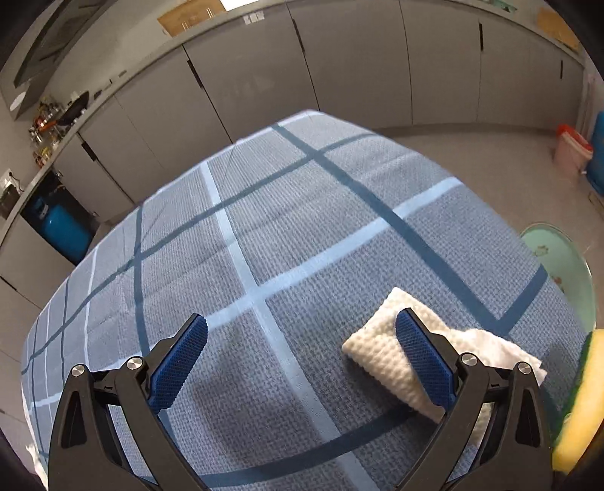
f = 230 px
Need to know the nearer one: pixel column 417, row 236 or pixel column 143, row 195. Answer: pixel column 417, row 236
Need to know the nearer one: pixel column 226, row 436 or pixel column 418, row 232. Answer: pixel column 226, row 436
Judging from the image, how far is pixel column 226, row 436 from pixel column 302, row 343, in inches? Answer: That's roughly 3.0 inches.
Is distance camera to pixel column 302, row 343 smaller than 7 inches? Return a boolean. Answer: true
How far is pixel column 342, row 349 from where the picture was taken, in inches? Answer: Close to 4.4 inches.
